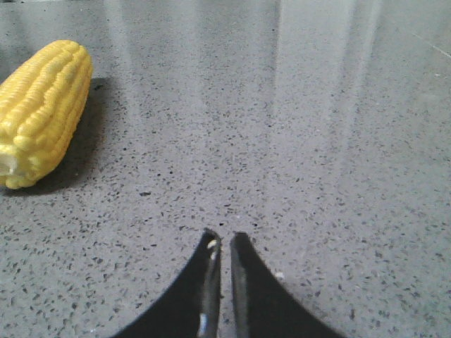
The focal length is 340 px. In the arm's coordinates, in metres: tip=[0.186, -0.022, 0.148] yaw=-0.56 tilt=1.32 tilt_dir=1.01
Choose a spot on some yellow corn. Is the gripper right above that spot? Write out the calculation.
Yellow corn: pixel (44, 94)
Where the gripper would land: (231, 288)
Error right in the picture ≈ -0.106 m
Error up in the picture ≈ 0.113 m
Picture right, in the arm's axes = (cos(yaw), sin(yaw)) = (cos(-0.56), sin(-0.56)) = (0.847, -0.531)
Picture up, in the arm's axes = (-sin(yaw), cos(yaw)) = (0.531, 0.847)
Move = error right * picture right + error up * picture up = -0.106 * (0.847, -0.531) + 0.113 * (0.531, 0.847) = (-0.030, 0.152) m
Goal = tip + move = (0.186, -0.022) + (-0.030, 0.152) = (0.156, 0.130) m
Distance to move = sqrt((-0.030)^2 + 0.152^2) = 0.155 m
Lined up (within 0.02 m)? 0.155 >= 0.02, so no
